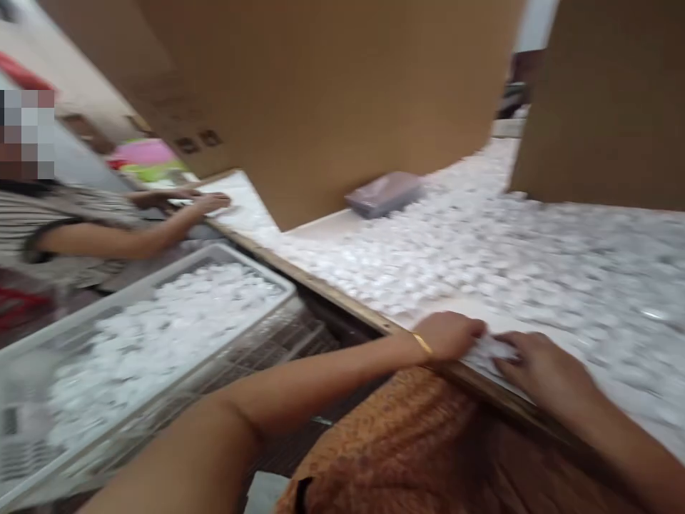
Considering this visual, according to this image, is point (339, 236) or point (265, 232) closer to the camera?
point (339, 236)

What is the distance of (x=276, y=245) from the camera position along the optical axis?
0.595 metres

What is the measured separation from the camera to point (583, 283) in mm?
376

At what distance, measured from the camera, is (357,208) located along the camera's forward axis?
0.610 metres

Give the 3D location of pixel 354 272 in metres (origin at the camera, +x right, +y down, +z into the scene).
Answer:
(0.024, 0.041, 0.473)

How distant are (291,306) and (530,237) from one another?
0.568 m

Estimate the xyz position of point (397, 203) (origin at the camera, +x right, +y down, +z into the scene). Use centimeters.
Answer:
(15.3, -19.6, 62.4)

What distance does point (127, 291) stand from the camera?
0.671m

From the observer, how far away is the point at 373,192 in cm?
61.5

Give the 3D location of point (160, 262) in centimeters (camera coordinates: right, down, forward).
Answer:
(-65.7, 2.5, 81.5)

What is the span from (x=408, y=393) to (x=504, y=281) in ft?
1.048

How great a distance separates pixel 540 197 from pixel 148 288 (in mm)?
1111

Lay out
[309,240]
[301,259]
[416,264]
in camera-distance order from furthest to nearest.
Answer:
[309,240] → [301,259] → [416,264]

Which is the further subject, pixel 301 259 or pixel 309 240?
pixel 309 240

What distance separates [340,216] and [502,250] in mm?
403

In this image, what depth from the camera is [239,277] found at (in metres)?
0.715

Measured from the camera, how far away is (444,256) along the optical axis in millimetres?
459

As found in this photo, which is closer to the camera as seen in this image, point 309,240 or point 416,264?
point 416,264

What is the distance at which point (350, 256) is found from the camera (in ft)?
1.681

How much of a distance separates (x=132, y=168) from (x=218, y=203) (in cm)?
101.3

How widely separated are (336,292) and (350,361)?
19.4 centimetres

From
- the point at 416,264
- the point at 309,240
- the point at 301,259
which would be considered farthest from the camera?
the point at 309,240

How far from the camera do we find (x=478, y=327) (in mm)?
306
